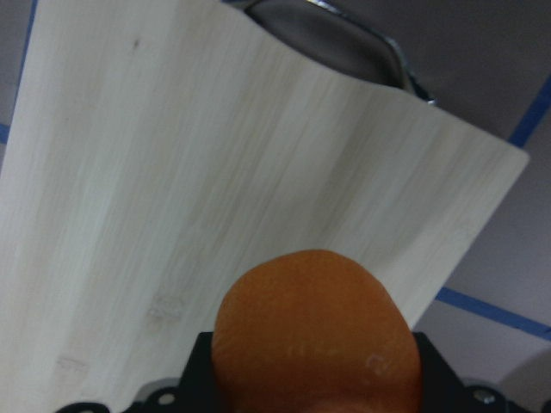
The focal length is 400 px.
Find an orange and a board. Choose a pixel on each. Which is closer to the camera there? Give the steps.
Orange: pixel (313, 331), depth: about 11.8 cm
Board: pixel (172, 172), depth: about 19.8 cm
Depths: 11.8 < 19.8
Closer: orange
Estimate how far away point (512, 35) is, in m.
0.19
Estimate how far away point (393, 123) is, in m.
0.19
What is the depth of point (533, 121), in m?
0.21
